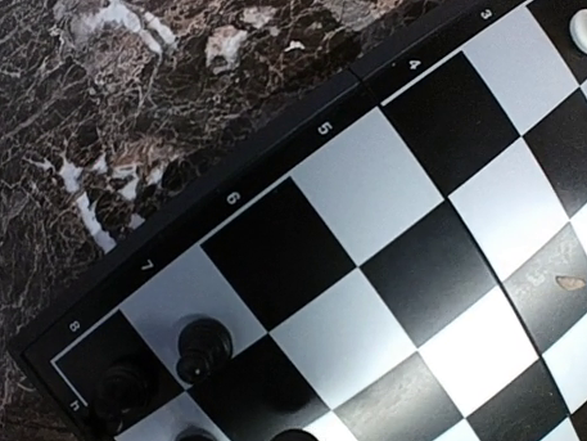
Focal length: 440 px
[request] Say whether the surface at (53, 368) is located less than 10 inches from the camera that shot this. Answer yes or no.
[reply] yes
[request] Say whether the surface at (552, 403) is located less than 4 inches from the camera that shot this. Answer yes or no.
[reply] no
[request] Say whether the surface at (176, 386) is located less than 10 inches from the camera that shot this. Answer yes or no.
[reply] yes
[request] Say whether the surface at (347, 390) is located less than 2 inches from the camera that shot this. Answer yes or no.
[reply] no
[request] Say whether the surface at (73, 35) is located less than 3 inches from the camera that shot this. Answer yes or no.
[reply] no
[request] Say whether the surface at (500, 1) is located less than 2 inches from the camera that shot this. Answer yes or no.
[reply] no
